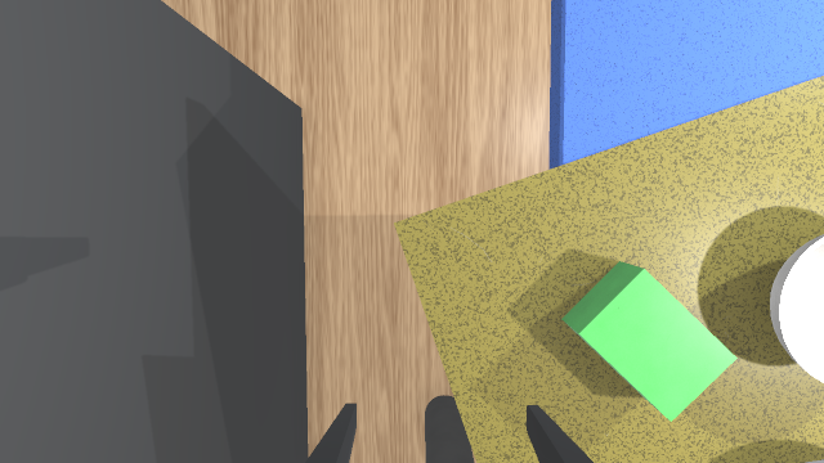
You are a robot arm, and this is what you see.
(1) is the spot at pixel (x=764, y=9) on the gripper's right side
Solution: Yes
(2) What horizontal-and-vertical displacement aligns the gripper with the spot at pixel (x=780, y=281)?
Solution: Right 20 cm, up 3 cm
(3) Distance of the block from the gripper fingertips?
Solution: 16 cm
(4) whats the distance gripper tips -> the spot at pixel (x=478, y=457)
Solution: 17 cm
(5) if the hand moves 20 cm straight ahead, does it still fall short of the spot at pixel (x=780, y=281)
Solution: No
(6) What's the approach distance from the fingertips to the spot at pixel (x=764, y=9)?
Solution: 14 cm
